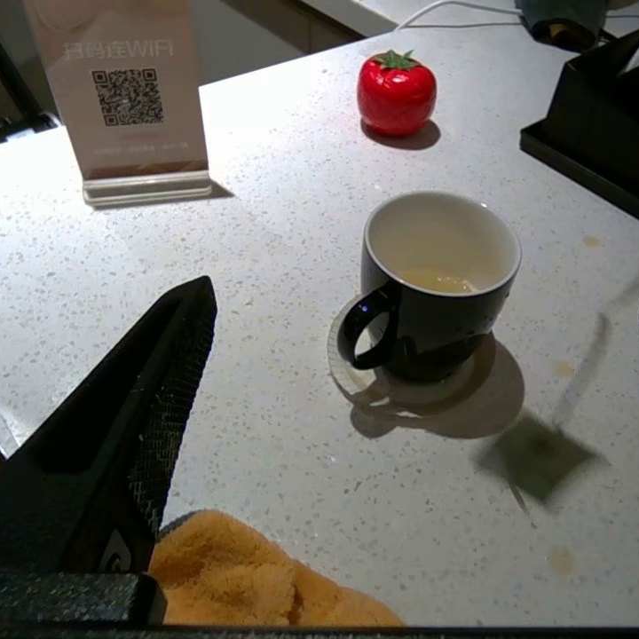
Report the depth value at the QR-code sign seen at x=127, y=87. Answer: 42.7 centimetres
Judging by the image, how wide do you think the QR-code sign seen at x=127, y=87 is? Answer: 4.4 centimetres
